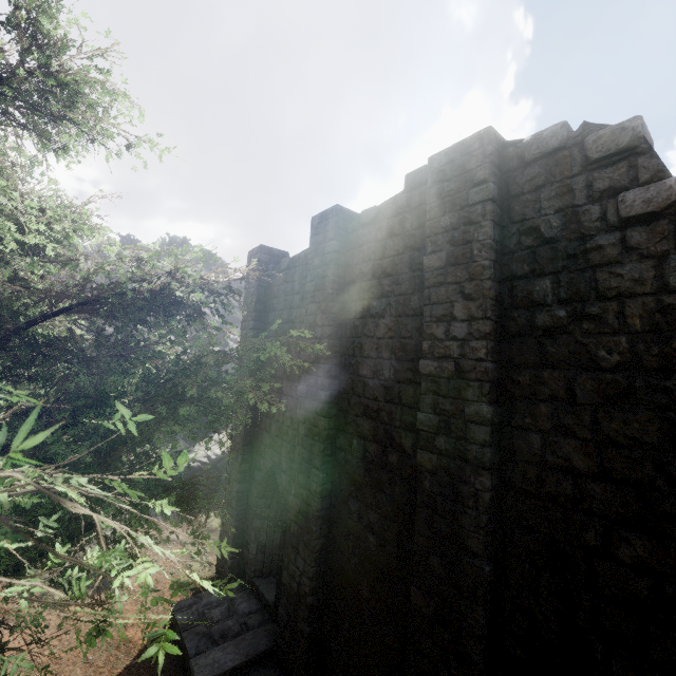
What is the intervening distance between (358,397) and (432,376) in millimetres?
2542

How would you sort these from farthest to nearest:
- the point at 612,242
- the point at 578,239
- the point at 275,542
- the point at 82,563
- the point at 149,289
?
the point at 275,542, the point at 578,239, the point at 612,242, the point at 149,289, the point at 82,563

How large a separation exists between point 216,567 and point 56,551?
15.0 m

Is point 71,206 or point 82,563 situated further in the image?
point 71,206

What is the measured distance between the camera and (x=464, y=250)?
5863mm

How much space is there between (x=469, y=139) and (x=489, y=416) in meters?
4.81

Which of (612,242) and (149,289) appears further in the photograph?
(612,242)

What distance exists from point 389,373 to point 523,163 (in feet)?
15.0

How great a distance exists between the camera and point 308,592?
8.26 meters

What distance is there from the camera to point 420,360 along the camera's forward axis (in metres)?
6.32

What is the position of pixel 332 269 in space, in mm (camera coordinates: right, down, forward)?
(-154, -1805, 8953)

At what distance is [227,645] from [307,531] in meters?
4.09

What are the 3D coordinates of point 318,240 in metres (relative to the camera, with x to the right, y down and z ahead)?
(-0.56, -2.79, 9.66)

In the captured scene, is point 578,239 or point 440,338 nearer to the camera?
point 578,239

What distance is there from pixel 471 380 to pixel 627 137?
3.90m

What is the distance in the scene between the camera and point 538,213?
17.5ft

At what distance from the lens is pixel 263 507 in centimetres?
1170

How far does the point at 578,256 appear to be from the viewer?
4.85 metres

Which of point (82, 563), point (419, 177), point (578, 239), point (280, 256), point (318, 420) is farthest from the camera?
point (280, 256)

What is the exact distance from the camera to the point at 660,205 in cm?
416

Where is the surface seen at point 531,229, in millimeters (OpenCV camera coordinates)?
(3093, -1728, 5395)

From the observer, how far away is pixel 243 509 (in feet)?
40.6

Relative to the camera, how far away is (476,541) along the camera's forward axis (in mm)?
5160
